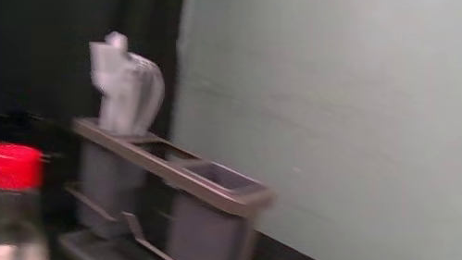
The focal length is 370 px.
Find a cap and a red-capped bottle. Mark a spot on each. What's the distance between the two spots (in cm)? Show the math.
Cap: pixel (11, 167), depth ~ 23.4 cm
Red-capped bottle: pixel (9, 255), depth ~ 25.2 cm
Difference across the image ~ 6.4 cm
Depth difference = 25.2 - 23.4 = 1.8 cm
Straight-line distance = sqrt(difference across the image**2 + depth difference**2) = sqrt(6.4**2 + 1.8**2) = 6.6 cm
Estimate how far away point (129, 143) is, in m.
0.357
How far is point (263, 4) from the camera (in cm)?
88.9
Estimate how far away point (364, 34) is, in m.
0.771
